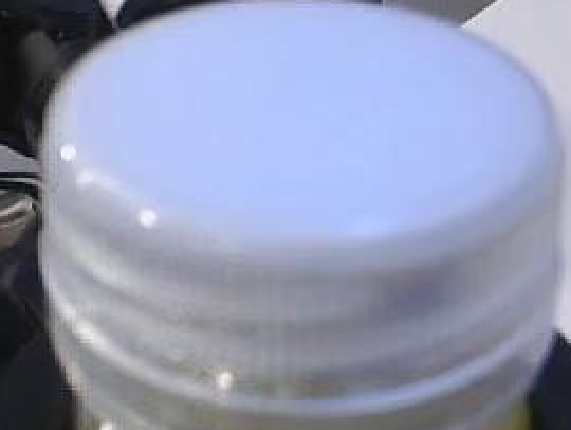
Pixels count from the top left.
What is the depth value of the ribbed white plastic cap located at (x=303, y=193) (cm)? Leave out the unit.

7.2

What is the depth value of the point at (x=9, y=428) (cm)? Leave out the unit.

8.8

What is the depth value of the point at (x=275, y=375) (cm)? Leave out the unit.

7.1

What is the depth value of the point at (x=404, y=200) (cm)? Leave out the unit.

7.2

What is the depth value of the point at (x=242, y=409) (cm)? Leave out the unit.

7.2

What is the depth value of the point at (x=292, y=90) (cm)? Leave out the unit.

8.1

